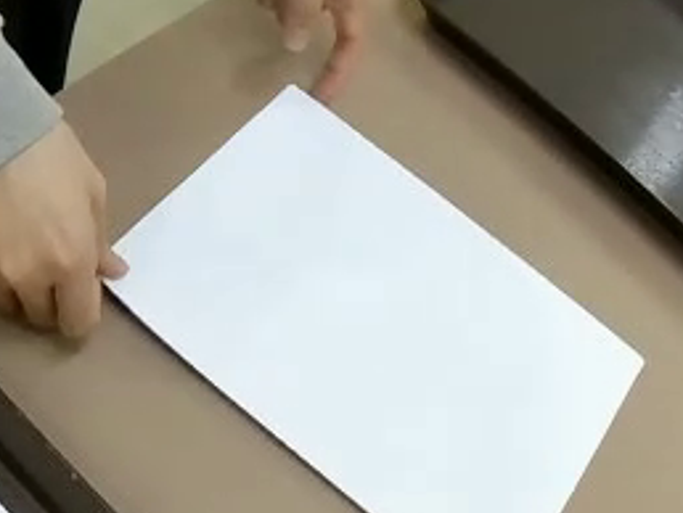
How far from the camera would you say the point at (586, 366) is in cm? Tell me briefly. Answer: Close to 59.9 cm.
From the camera's point of view, is the point at (345, 432) more than 100 cm away? Return a boolean. Answer: False
What's the range from the camera to the point at (411, 371) in cm? Tell me briefly. Answer: About 55.4 cm.
What's the range from the camera to the point at (589, 405) in cm? Tell me briefly. Answer: 58.3 cm.
Give the 3D distance separating the point at (64, 501) and the point at (345, 432). Give it in cm. Tell me briefly. Answer: ~16.0 cm
please estimate depth for the point at (9, 403)
Give it in cm. Tell me briefly. Answer: The depth is 44.2 cm.
